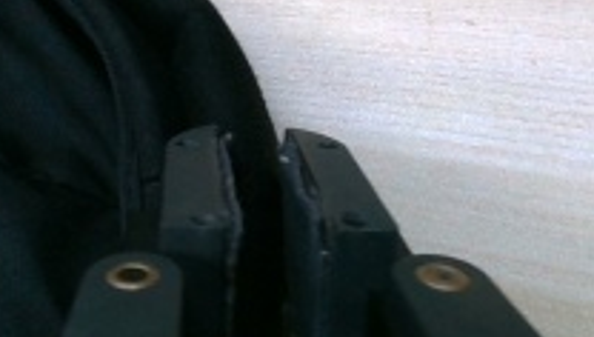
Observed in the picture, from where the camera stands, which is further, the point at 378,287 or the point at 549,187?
the point at 549,187

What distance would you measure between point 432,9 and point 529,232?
0.198ft

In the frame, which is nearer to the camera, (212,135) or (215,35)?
(212,135)

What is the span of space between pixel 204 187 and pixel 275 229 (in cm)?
2.5

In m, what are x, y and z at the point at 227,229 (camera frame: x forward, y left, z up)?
(0.078, 0.009, -0.008)

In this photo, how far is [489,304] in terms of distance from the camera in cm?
7.1

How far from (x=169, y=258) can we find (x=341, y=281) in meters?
0.02

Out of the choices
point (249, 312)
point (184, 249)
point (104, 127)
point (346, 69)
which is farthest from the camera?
point (346, 69)

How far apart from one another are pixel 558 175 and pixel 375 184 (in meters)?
0.04

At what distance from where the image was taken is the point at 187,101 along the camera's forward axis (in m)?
0.13

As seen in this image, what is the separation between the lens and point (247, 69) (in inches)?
5.45

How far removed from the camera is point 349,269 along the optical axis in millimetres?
80

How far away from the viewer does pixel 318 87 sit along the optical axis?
16.3 centimetres

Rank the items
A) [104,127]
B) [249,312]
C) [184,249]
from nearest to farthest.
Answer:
[184,249] → [249,312] → [104,127]

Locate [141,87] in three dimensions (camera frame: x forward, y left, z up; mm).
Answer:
(119, 31, 16)

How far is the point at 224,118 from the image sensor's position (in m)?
0.12

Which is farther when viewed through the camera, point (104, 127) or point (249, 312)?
point (104, 127)

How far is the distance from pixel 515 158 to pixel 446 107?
1.9 cm

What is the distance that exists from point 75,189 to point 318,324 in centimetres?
7.5

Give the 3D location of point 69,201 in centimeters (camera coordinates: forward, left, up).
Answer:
(13.1, 5.0, -0.7)

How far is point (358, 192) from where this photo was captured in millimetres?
87

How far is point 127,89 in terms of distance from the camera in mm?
118

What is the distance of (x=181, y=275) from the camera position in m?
0.07
